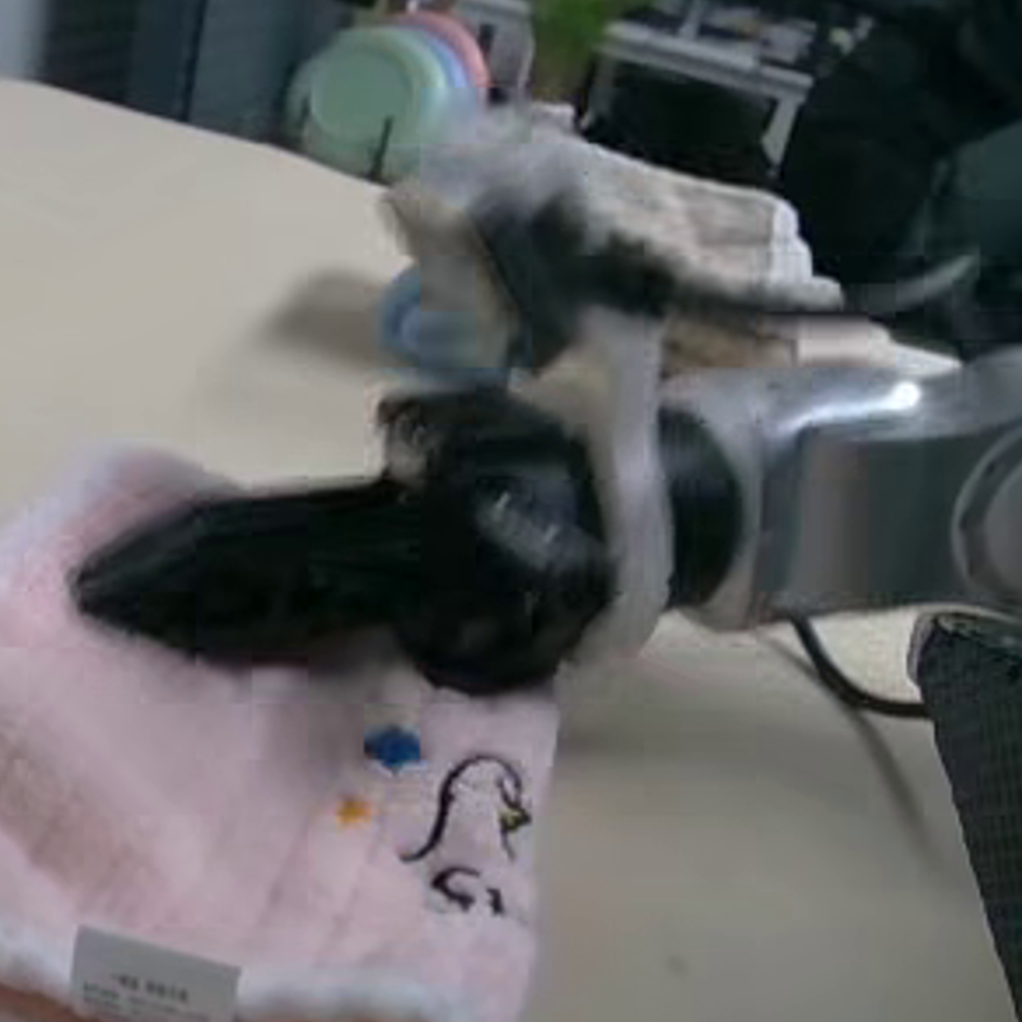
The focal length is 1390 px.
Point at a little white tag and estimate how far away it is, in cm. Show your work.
Location: (159, 981)
Edges: (75, 967), (237, 1013)
Size in the image = sqrt((237 - 75)^2 + (1013 - 967)^2) = 168 px
Real size: about 2.4 cm
Distance = focal length * real size / size in the image = 1390 * 2.4 / 168 = 19.9 cm
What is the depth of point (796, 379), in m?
0.33
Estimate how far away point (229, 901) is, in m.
0.23
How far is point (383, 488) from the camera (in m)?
0.30
